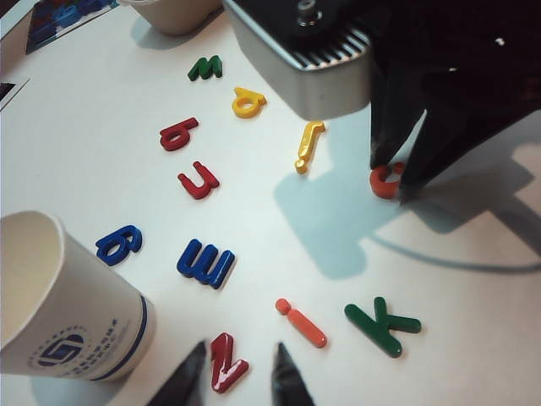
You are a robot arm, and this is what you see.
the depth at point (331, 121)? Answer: About 26.6 cm from the camera.
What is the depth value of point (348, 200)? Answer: Depth: 22.8 cm.
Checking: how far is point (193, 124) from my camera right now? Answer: Somewhere near 30.9 cm.
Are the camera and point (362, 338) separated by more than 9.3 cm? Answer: Yes.
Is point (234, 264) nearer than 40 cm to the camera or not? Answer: Yes.
